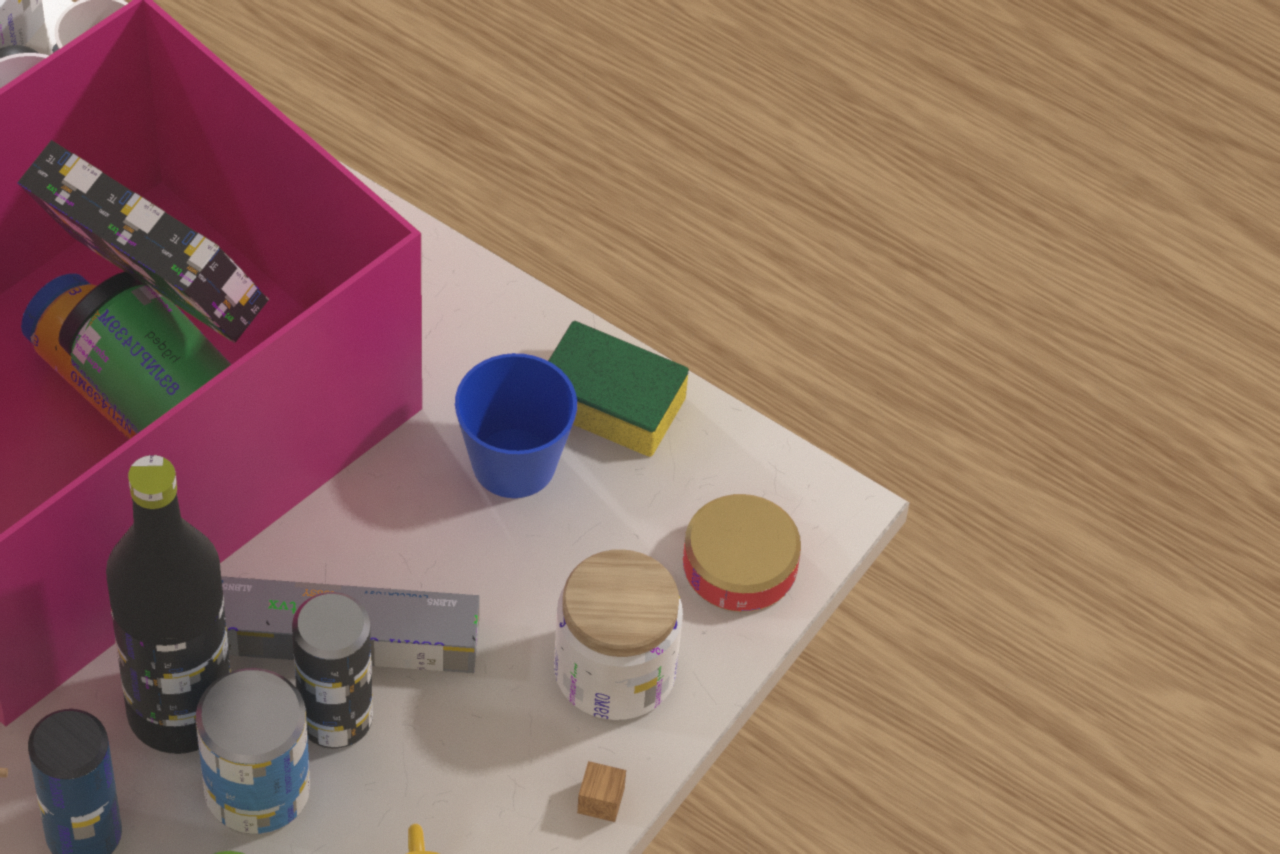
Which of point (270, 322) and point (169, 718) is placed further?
point (270, 322)

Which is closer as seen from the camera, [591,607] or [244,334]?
[591,607]

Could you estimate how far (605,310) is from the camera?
11.800 ft

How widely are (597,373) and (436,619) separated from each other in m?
0.24

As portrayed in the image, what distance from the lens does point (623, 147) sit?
12.187 ft

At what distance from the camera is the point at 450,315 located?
2.75 meters

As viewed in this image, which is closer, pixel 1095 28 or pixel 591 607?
pixel 591 607

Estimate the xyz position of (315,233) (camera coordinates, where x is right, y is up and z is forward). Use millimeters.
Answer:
(-240, 143, 2640)

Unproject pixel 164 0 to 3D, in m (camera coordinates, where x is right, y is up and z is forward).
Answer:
(-0.505, 0.453, 3.797)

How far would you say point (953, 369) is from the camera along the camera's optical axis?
3576 mm

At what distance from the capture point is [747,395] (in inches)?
139.63

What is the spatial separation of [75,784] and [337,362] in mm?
369

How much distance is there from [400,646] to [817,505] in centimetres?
34.0

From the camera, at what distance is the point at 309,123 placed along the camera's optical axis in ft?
12.18

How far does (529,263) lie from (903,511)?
1.03m

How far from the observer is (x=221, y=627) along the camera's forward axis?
2.43 m

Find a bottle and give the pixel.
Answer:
[165,612]

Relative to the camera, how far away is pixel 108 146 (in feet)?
8.90
